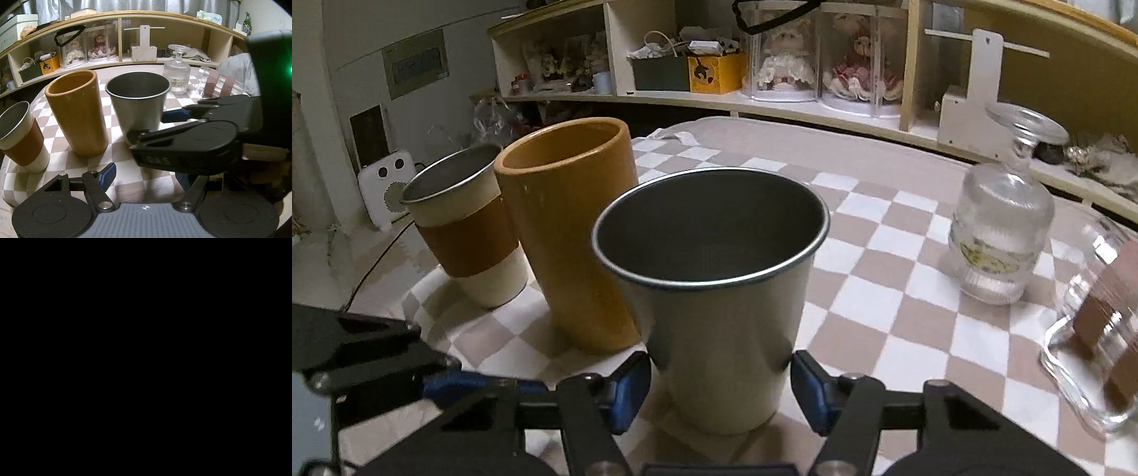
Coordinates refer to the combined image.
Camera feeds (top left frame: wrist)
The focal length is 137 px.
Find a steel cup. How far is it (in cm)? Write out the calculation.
Position in the image: (138, 106)
Endpoints: (113, 106), (166, 96)
Size in pixels = sqrt((166 - 113)^2 + (106 - 96)^2) = 54 px
True size: about 6.4 cm
Distance from the camera = focal length * true size / size in pixels = 137 * 6.4 / 54 = 16.2 cm
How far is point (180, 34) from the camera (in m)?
0.764
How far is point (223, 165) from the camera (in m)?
0.073
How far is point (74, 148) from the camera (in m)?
0.192
